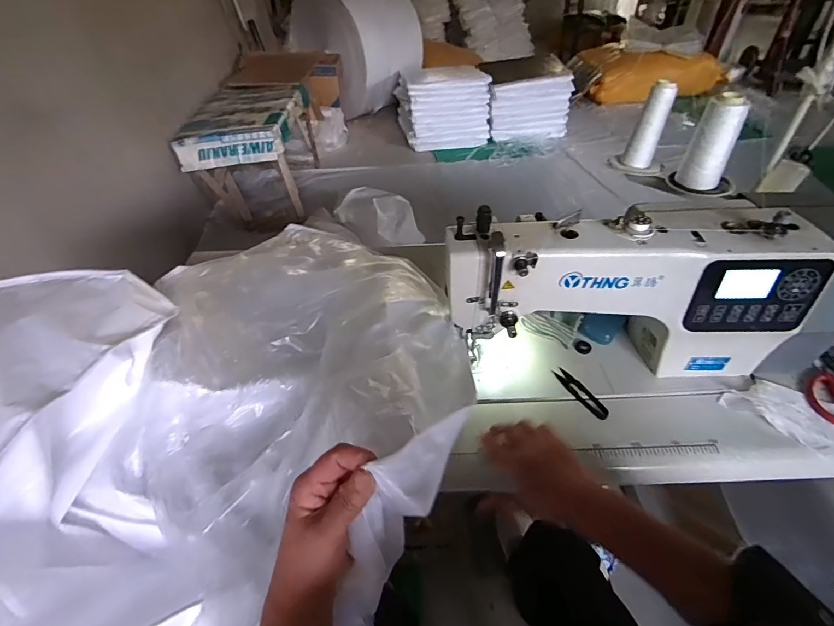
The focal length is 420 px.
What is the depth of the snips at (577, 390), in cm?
61.0
